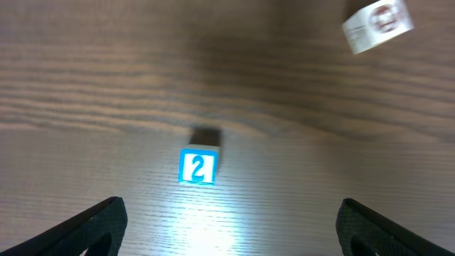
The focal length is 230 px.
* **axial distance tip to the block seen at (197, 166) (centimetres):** 8.4
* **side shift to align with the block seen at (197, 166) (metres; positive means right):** -0.025
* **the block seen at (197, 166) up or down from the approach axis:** down
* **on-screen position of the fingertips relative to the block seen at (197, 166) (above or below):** below
